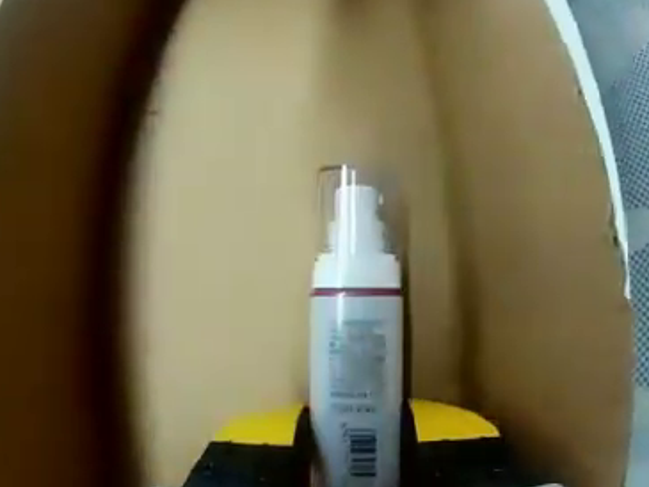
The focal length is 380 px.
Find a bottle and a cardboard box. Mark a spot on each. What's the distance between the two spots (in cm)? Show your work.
Bottle: at (356, 278), depth: about 10.6 cm
Cardboard box: at (184, 38), depth: about 15.0 cm
Offset across the image: about 13.7 cm
Depth offset = 15.0 - 10.6 = 4.4 cm
Straight-line distance = sqrt(offset across the image^2 + depth offset^2) = sqrt(13.7^2 + 4.4^2) = 14.4 cm
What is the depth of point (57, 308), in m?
0.100
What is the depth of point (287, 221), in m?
0.138
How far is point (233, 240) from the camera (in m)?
0.133
